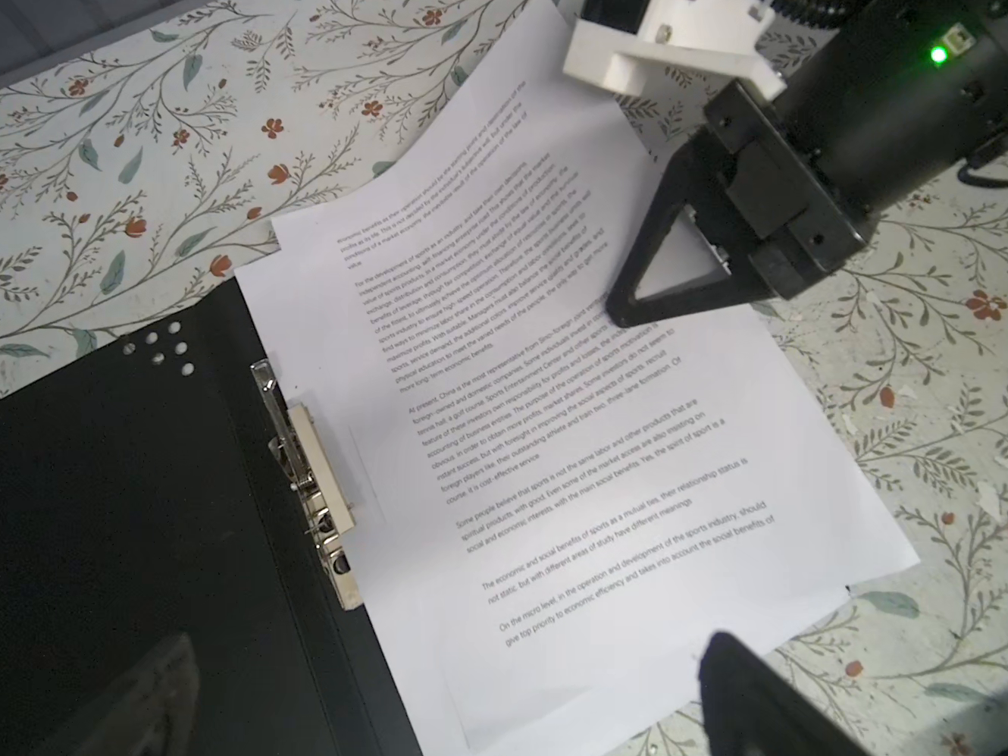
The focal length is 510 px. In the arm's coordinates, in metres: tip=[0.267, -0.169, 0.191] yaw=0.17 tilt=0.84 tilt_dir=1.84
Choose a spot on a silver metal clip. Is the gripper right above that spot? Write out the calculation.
Silver metal clip: pixel (295, 449)
Where the gripper would land: (478, 613)
Offset right in the image ≈ -0.097 m
Offset up in the image ≈ 0.077 m
Image right, in the arm's axes = (cos(yaw), sin(yaw)) = (cos(0.17), sin(0.17)) = (0.986, 0.169)
Image up, in the arm's axes = (-sin(yaw), cos(yaw)) = (-0.169, 0.986)
Move = offset right * image right + offset up * image up = -0.097 * (0.986, 0.169) + 0.077 * (-0.169, 0.986) = (-0.109, 0.060) m
New position = tip + move = (0.267, -0.169) + (-0.109, 0.060) = (0.158, -0.109) m
Distance to move = sqrt((-0.109)^2 + 0.060^2) = 0.124 m
Lined up (within 0.02 m)? 0.124 >= 0.02, so no
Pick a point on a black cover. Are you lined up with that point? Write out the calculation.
Black cover: pixel (93, 521)
Where the gripper would land: (478, 613)
Offset right in the image ≈ -0.221 m
Offset up in the image ≈ 0.045 m
Image right, in the arm's axes = (cos(yaw), sin(yaw)) = (cos(0.17), sin(0.17)) = (0.986, 0.169)
Image up, in the arm's axes = (-sin(yaw), cos(yaw)) = (-0.169, 0.986)
Move = offset right * image right + offset up * image up = -0.221 * (0.986, 0.169) + 0.045 * (-0.169, 0.986) = (-0.226, 0.007) m
New position = tip + move = (0.267, -0.169) + (-0.226, 0.007) = (0.041, -0.162) m
Distance to move = sqrt((-0.226)^2 + 0.007^2) = 0.226 m
Lined up (within 0.02 m)? 0.226 >= 0.02, so no
